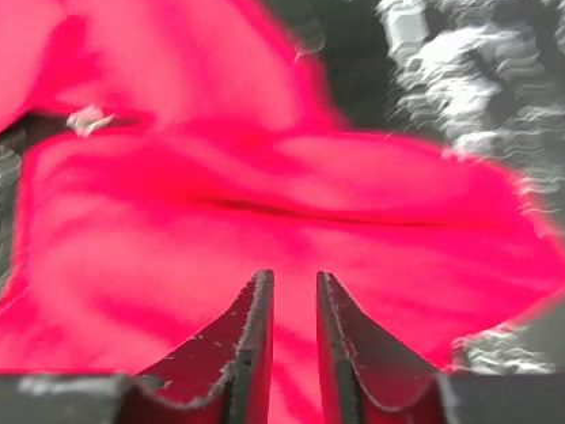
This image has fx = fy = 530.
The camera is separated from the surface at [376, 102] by 309mm.
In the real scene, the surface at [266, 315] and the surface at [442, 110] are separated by 235mm, point to point.
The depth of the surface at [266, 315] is 114mm.
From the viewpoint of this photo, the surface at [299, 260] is 278mm away.
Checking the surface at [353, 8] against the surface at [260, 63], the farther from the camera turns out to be the surface at [353, 8].
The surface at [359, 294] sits 283mm from the camera.
